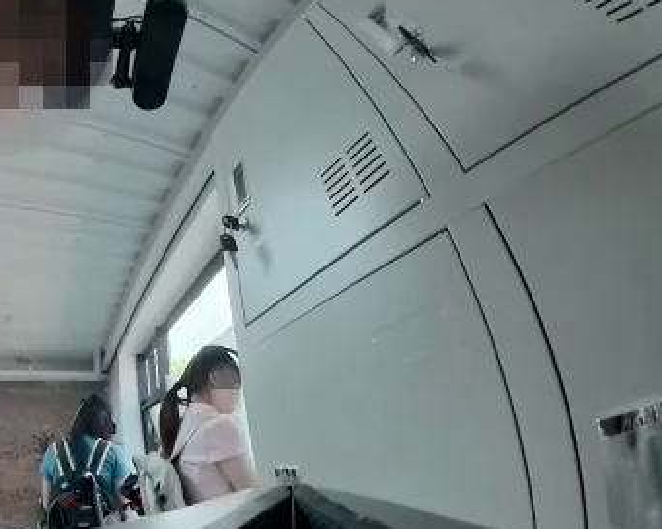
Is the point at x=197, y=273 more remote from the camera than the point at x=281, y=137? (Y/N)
Y

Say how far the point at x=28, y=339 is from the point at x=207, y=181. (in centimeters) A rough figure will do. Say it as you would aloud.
Three hundred thirteen centimetres

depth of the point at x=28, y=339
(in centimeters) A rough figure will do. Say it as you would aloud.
Two hundred thirty-five centimetres

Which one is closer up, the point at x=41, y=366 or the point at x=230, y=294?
The point at x=230, y=294

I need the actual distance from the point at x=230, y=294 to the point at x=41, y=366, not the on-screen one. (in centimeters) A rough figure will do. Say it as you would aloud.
Four hundred twenty-three centimetres

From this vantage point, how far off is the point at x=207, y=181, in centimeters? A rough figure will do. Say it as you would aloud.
One hundred sixty-seven centimetres

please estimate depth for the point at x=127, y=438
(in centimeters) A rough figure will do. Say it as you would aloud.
Two hundred forty-one centimetres

